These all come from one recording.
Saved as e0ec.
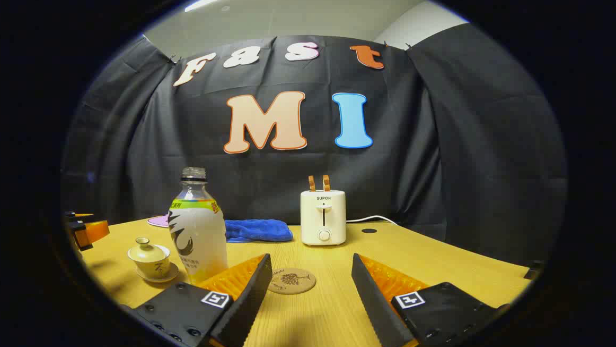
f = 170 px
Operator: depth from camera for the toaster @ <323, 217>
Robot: about 44.6 cm
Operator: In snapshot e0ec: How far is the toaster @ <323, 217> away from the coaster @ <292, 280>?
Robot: about 22.4 cm
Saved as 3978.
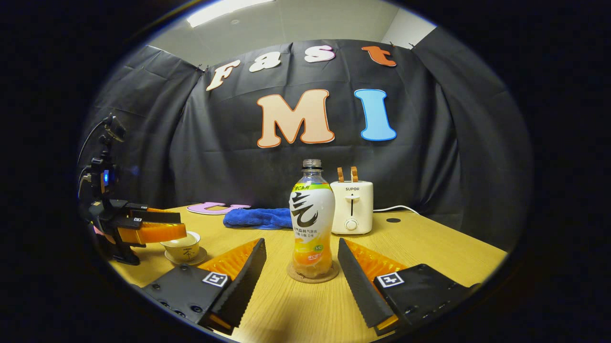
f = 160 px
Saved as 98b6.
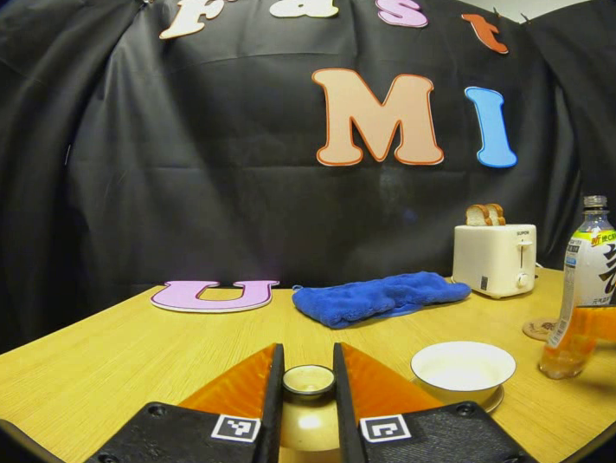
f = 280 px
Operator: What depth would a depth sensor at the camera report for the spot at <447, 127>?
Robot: about 70.4 cm
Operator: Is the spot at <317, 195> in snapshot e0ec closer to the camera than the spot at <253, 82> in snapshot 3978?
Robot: yes
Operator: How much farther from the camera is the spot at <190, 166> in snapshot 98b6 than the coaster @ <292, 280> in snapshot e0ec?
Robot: 43.4 cm
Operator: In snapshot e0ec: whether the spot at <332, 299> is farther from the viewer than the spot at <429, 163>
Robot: no
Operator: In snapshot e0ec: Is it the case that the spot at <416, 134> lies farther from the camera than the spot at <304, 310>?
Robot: yes
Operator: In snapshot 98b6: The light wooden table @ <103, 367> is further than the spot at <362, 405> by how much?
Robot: about 12.7 cm
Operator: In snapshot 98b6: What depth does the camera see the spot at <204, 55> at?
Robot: about 65.3 cm
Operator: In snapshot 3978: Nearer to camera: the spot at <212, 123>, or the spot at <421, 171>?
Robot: the spot at <421, 171>
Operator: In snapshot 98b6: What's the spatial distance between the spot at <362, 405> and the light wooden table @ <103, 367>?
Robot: about 29.2 cm
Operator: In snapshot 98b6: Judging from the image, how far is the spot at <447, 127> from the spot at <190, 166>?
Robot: about 76.0 cm
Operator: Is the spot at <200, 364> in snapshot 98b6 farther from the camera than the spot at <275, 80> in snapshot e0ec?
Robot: no
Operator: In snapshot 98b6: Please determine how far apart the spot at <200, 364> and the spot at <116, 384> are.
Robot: about 10.5 cm
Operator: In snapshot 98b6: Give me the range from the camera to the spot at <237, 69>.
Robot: about 65.9 cm
